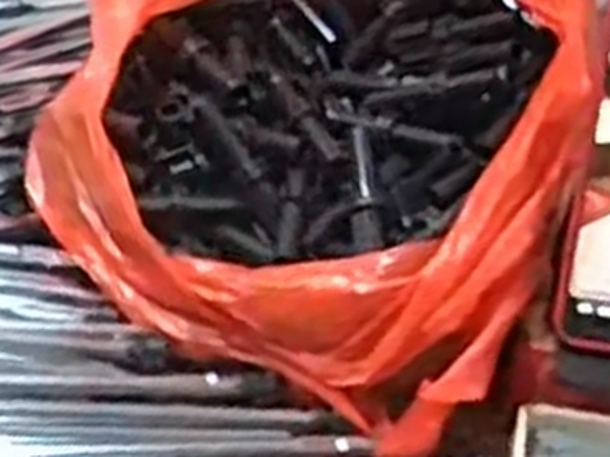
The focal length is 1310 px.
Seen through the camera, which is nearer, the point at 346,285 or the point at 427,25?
the point at 346,285

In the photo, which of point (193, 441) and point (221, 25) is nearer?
point (193, 441)

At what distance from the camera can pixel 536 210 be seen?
1.891 ft

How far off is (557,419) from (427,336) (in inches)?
2.76

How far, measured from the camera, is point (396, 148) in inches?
25.10

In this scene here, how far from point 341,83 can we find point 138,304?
0.162 metres

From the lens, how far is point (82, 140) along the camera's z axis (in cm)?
59.7

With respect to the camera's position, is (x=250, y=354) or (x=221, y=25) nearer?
(x=250, y=354)

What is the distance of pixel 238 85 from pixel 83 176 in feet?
0.322

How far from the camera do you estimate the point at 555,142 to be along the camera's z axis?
592 mm

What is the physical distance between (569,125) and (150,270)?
0.202m

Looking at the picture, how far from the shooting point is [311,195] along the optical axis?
615 millimetres

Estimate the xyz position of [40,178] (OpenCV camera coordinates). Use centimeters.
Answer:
(-12.9, -2.4, 63.6)

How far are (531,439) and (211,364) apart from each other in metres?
0.148

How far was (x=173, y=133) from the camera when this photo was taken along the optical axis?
0.631 metres

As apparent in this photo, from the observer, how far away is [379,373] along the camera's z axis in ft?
1.916

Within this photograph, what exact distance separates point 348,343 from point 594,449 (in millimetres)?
118

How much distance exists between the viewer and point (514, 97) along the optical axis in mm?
617

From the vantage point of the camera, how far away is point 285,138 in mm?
629

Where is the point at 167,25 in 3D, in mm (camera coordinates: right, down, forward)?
(-71, -104, 671)

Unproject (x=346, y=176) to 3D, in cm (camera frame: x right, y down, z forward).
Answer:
(2.0, -2.4, 61.4)
